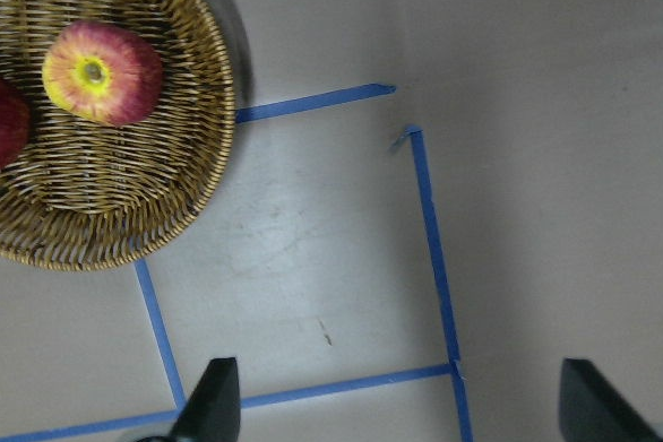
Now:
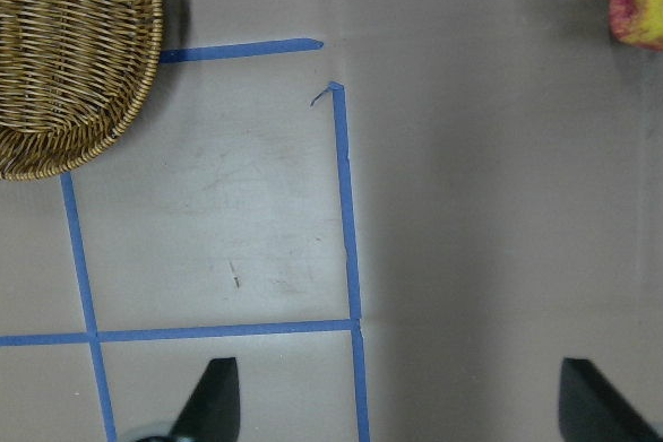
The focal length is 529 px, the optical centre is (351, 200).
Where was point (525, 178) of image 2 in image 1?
[618, 198]
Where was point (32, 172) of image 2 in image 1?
[110, 259]
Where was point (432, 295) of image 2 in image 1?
[531, 328]
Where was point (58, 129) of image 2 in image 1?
[125, 206]
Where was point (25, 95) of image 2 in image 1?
[85, 175]
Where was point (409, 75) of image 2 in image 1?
[489, 108]
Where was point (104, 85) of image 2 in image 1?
[169, 155]
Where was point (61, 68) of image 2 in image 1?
[121, 142]
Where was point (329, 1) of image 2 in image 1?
[399, 42]
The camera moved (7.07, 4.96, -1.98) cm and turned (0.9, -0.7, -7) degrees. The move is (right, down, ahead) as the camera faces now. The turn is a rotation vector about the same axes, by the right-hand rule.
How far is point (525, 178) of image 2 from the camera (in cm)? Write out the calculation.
Match in image 1: (618, 198)
Lens distortion: small
Without the rotation = (618, 198) rotated by (-0.9, 0.7, 7) degrees = (624, 239)
Parallax in x = 624 − 525 = 99 px
Pixels from centre = 624 − 351 = 273 px
Depth = (focal length × move right − pixels from centre × move ahead) / parallax = (529 × 7.07 − 273 × (-1.98)) / 99 = (3740.03 − (-540.54)) / 99 = 4280.57 / 99 = 43.2 cm
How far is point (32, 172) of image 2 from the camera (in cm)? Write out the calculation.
Match in image 1: (110, 259)
Lens distortion: small
Without the rotation = (110, 259) rotated by (-0.9, 0.7, 7) degrees = (112, 238)
Parallax in x = 112 − 32 = 80 px
Pixels from centre = 112 − 351 = -239 px
Depth = (focal length × move right − pixels from centre × move ahead) / parallax = (529 × 7.07 − (-239) × (-1.98)) / 80 = (3740.03 − 473.22) / 80 = 3266.81 / 80 = 40.8 cm
